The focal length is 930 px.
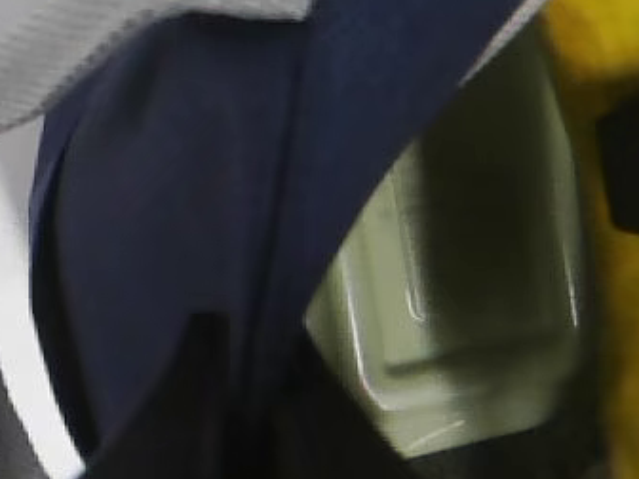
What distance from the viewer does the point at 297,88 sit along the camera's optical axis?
0.105 metres

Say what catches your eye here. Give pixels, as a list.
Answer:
- lunch box (468, 287)

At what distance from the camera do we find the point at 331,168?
10.5 cm

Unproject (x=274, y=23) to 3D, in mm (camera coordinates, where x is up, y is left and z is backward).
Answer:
(25, 5, -107)

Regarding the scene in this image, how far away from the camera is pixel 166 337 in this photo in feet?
0.429

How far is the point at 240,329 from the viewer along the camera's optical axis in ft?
0.353

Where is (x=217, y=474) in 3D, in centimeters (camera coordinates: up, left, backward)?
(-2.0, 0.9, -8.3)

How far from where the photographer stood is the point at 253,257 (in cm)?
10.7

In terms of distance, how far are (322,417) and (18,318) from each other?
232mm

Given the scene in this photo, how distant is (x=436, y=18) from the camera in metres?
0.107

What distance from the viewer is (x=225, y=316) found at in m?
0.115

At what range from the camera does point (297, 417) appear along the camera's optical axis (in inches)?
3.65

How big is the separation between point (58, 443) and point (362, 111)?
0.788 feet
